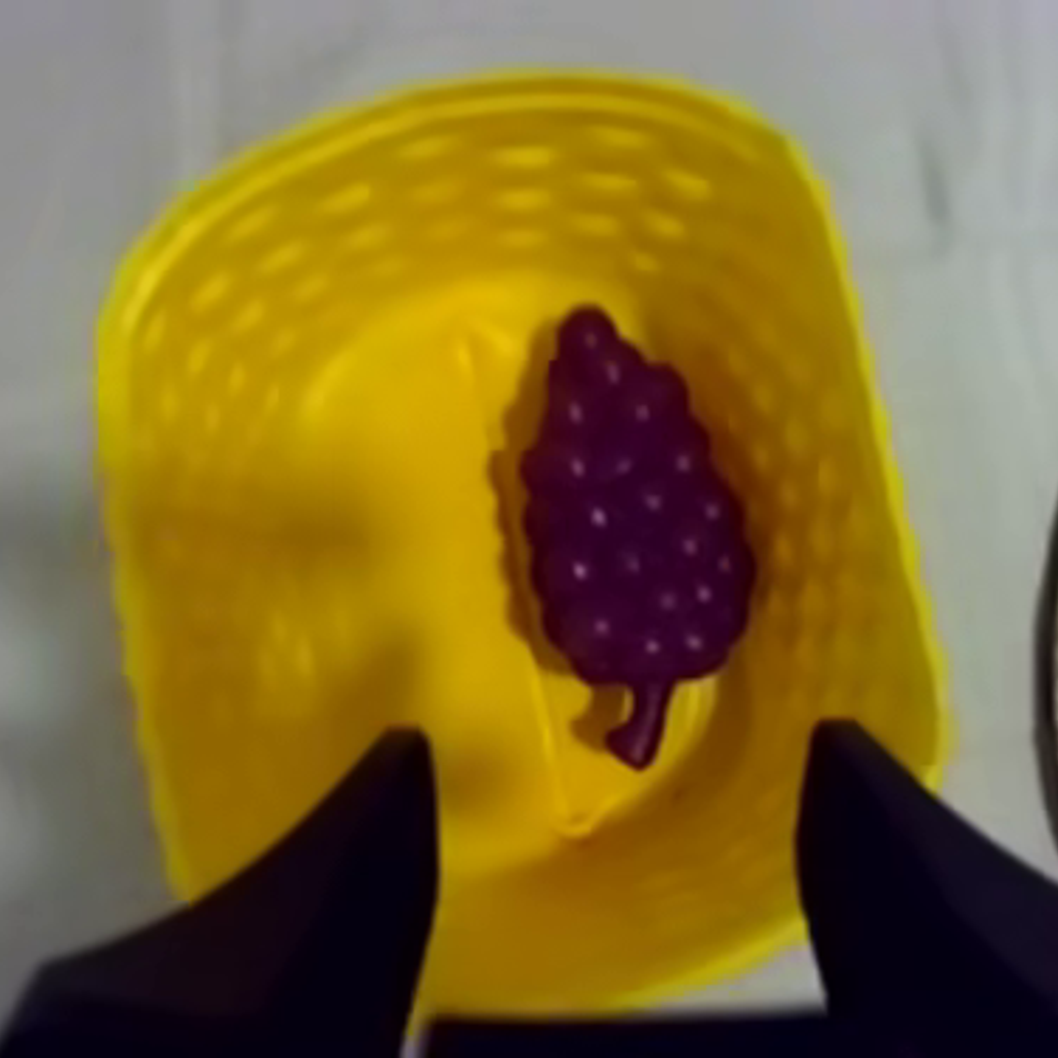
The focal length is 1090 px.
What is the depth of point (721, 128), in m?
0.265
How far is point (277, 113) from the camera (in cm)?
37.7
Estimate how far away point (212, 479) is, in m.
0.309
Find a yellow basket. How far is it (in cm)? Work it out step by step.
Pixel: (212, 257)
Edges: (123, 637), (895, 466)
Apparent size = √((895 − 123)² + (637 − 466)²) = 791 px
True size ≈ 18.9 cm
Depth = focal length × true size / apparent size = 1090 × 18.9 / 791 = 26.0 cm
